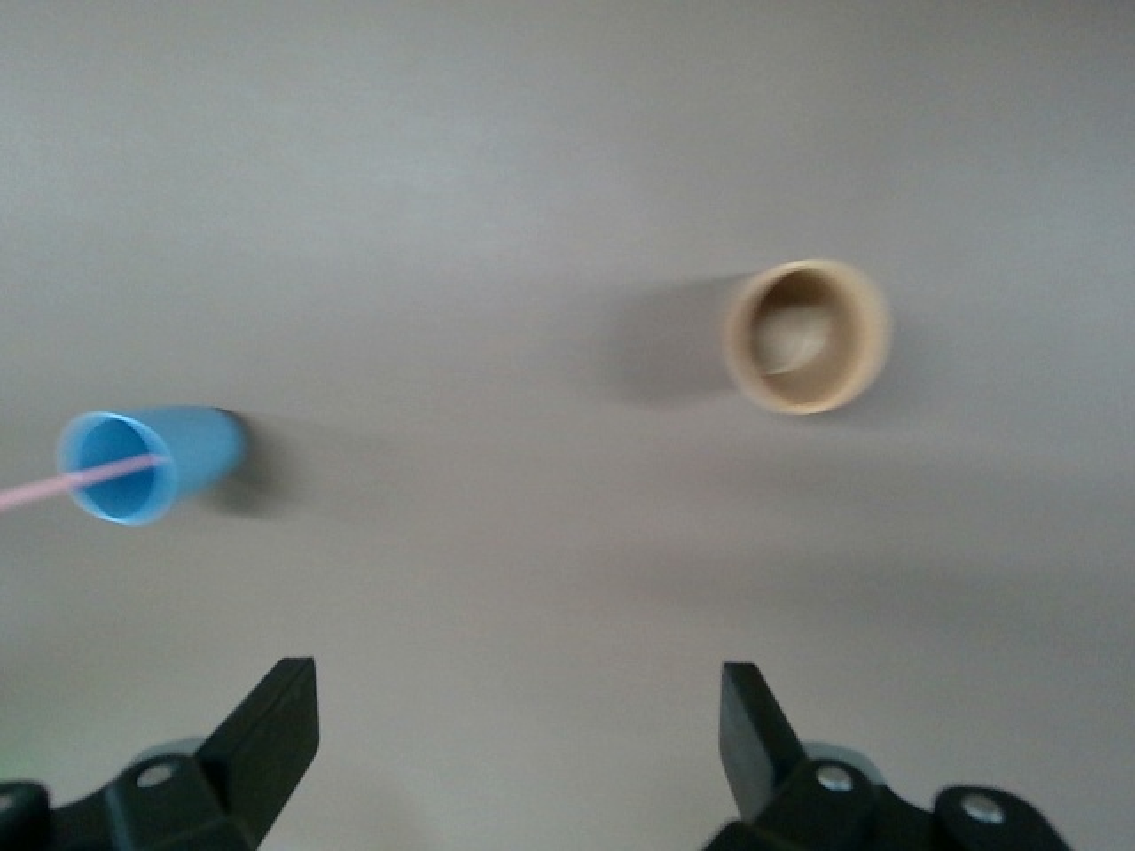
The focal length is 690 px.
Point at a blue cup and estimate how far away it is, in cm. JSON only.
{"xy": [199, 442], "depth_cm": 50.4}
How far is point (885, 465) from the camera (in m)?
0.50
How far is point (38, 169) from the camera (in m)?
0.55
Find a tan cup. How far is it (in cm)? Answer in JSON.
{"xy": [806, 320], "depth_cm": 48.4}
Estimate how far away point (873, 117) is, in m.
0.46
